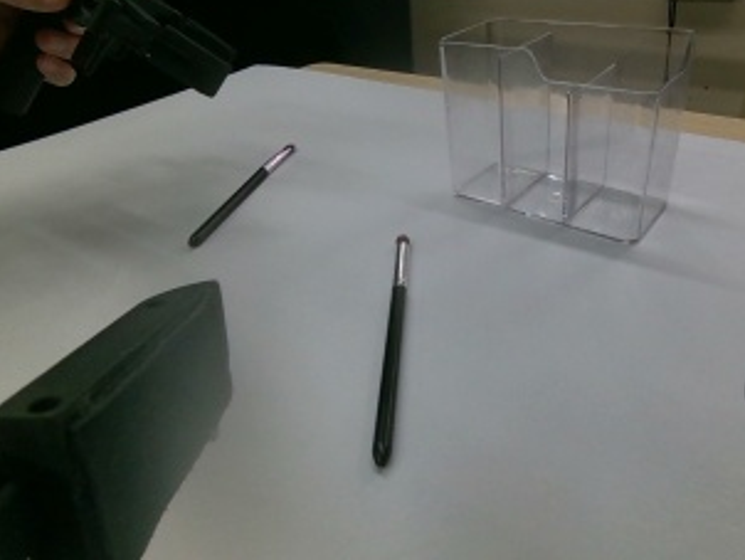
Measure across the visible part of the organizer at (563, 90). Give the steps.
Real size ≈ 11.6 cm
Edge pixels: (557, 221), (568, 22)
Size in pixels = √((568 - 557)² + (221 - 22)²) = 199 px
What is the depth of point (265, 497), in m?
0.191
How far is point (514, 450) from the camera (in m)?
0.198
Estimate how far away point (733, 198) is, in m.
0.329
